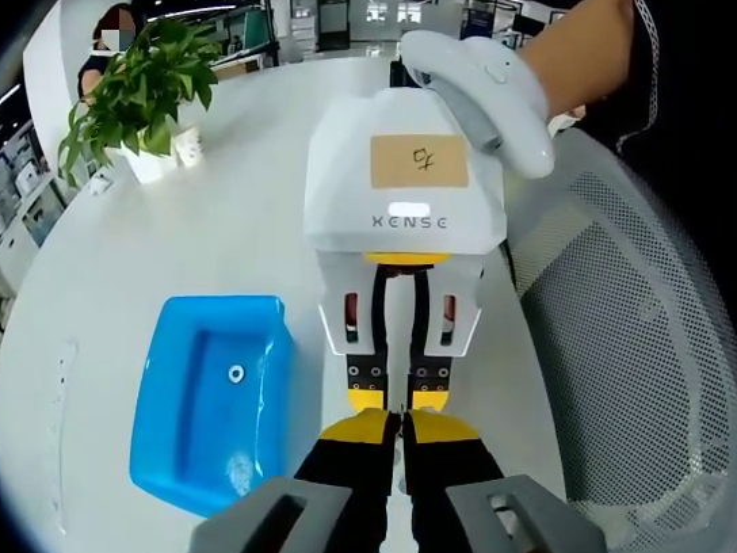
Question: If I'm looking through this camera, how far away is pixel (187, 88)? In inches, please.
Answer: I'd estimate 13.9 inches.

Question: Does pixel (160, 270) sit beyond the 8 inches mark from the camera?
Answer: Yes.

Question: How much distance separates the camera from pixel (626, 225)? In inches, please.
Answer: Depth: 7.1 inches.

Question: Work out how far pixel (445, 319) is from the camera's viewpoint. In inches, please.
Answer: Pixel (445, 319) sits about 5.6 inches away.

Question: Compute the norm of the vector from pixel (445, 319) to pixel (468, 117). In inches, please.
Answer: About 3.9 inches.

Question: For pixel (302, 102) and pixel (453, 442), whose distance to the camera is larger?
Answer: The farther one is pixel (302, 102).

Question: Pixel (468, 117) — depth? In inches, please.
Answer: It's about 2.8 inches away.

